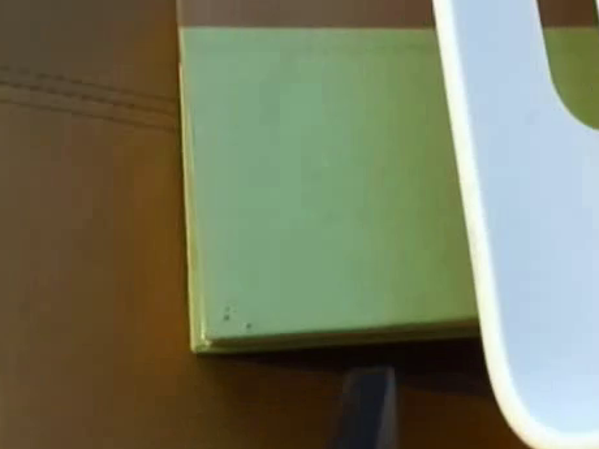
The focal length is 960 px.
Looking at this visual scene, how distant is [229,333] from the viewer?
294mm

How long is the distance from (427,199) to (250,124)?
0.061 meters

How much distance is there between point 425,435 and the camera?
1.085ft

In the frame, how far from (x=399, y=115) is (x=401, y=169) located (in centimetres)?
2.0

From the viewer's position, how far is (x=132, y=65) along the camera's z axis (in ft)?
1.126

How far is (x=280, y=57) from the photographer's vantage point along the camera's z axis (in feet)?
1.070

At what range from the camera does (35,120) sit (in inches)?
12.84

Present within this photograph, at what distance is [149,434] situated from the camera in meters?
0.297

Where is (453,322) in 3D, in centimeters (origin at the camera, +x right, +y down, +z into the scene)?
(4.9, 3.1, 29.8)

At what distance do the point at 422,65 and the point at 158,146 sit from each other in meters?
0.092

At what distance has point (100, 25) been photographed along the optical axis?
13.58 inches

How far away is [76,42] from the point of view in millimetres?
340

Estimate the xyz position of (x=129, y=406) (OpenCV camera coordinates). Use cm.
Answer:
(-5.0, 5.5, 29.9)

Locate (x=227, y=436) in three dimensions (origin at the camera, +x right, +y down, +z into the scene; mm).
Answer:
(-22, 67, 305)

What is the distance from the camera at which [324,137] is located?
0.317 metres

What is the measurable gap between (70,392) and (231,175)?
8.1 centimetres

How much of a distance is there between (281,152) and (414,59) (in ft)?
0.189

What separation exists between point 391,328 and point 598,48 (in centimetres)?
12.8
